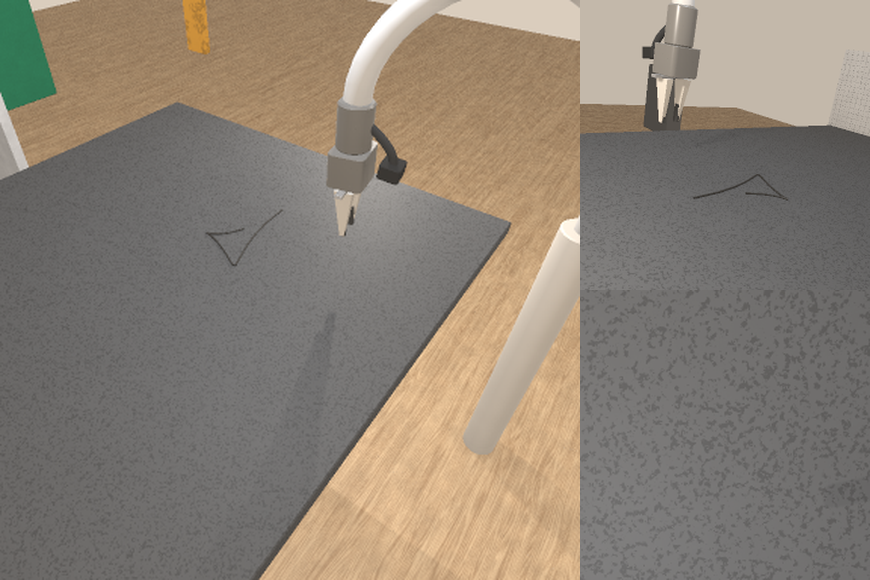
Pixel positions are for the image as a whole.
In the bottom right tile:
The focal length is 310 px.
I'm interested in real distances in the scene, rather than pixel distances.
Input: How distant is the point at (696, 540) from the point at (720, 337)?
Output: About 12.2 centimeters.
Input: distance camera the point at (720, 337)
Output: About 20.2 centimeters.
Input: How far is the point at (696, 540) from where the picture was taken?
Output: About 19.1 centimeters.
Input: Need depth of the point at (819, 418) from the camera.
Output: About 21.9 centimeters.
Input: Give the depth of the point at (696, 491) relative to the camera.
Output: About 19.3 centimeters.
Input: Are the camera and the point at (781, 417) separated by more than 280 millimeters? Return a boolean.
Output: False
